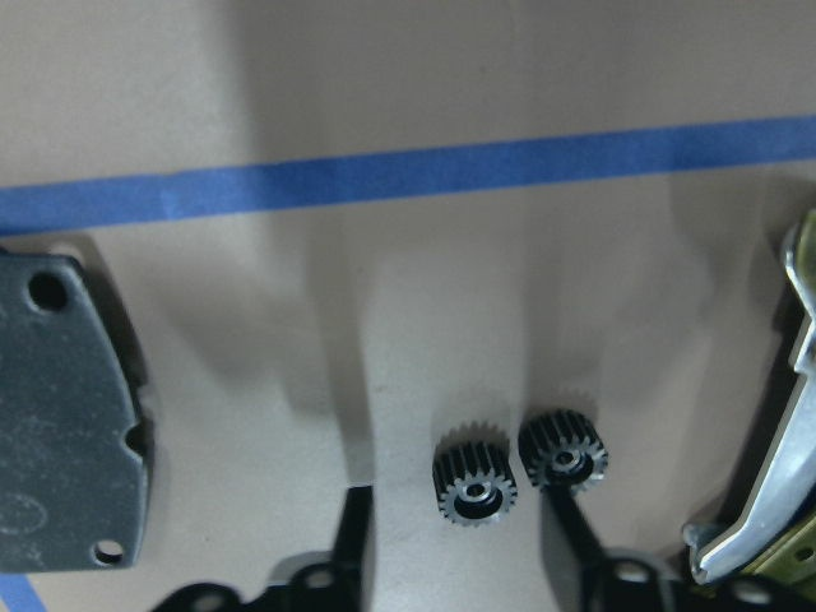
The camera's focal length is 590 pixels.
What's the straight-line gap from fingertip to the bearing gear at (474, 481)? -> approx. 15 millimetres
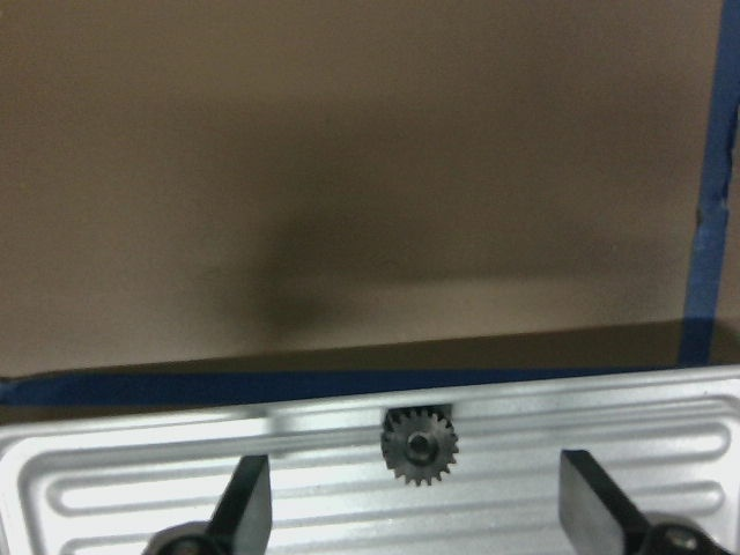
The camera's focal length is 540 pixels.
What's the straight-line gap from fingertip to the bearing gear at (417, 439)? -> approx. 15 millimetres
